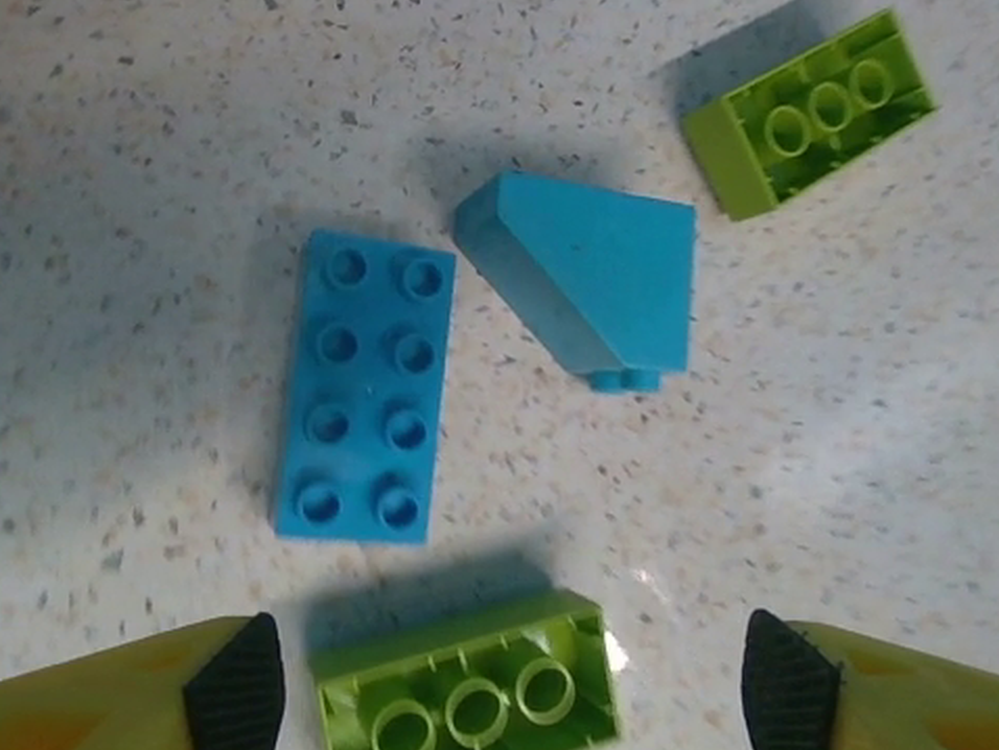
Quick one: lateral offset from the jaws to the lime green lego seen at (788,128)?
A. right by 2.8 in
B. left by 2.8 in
A. right by 2.8 in
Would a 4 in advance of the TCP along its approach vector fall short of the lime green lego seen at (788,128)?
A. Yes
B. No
A. Yes
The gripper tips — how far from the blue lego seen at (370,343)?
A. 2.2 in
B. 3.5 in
B. 3.5 in
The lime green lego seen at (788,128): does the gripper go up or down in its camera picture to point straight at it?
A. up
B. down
A. up
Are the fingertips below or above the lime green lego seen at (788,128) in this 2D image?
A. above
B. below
B. below
